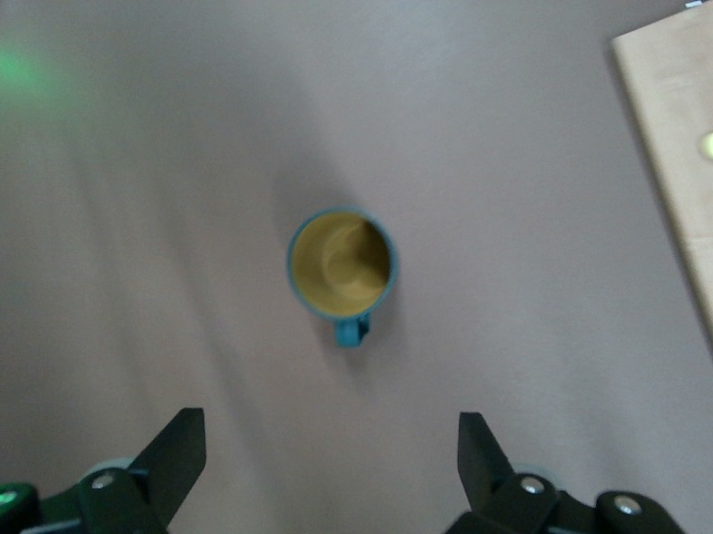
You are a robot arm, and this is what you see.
How far forward of the tool tip is the cup at pixel (x=342, y=263), along the tool axis, in cm? Answer: 25.0
From fingertips to the cutting board at pixel (x=681, y=145), what's the distance, in cm? Answer: 37.6
Find the gripper-frame vertical offset from the pointing axis to the cup at pixel (x=342, y=263). Give it in cm. Use signs: + is down. Answer: -4.9
